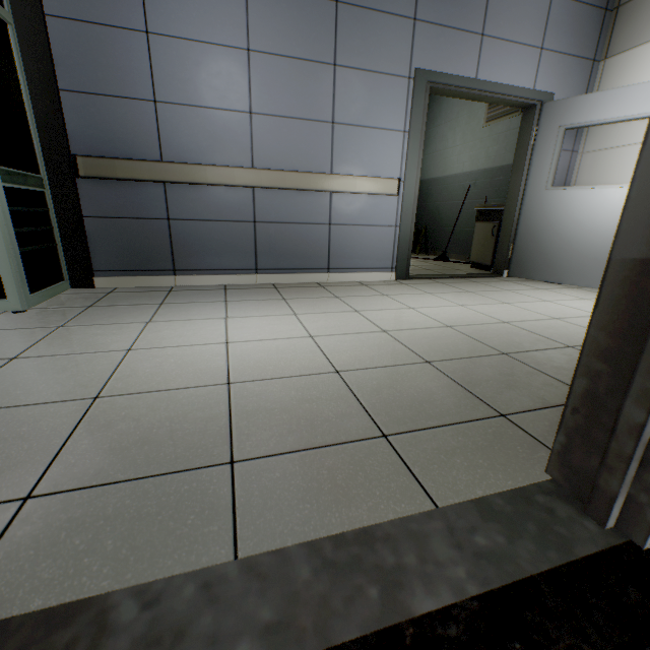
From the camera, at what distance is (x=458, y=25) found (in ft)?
11.0

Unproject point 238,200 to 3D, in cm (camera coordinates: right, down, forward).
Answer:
(-87, -125, 326)

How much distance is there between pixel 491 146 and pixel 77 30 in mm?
5653

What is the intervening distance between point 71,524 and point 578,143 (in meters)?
5.88

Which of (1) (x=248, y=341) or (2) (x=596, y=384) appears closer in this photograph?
(2) (x=596, y=384)

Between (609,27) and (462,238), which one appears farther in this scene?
(462,238)

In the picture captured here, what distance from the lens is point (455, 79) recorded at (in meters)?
3.47

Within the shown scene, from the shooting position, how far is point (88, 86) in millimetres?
2676

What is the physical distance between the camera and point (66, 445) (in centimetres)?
101

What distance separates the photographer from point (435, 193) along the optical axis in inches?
277

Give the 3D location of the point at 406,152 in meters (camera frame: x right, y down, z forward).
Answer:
(0.90, -1.90, 3.58)

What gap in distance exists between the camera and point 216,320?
227cm

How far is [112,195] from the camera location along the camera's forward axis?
2.95 meters

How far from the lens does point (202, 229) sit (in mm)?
3242

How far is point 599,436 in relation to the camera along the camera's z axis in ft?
2.68

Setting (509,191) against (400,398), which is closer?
(400,398)

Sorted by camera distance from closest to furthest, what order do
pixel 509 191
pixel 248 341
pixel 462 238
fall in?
pixel 248 341, pixel 509 191, pixel 462 238

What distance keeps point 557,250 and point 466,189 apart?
2744 millimetres

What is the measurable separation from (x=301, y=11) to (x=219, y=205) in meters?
1.86

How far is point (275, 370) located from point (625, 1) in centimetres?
569

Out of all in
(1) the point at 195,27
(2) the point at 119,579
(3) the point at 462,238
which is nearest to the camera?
(2) the point at 119,579

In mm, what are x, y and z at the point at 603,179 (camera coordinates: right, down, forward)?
(3403, -1779, 3967)

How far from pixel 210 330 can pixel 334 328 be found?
80cm
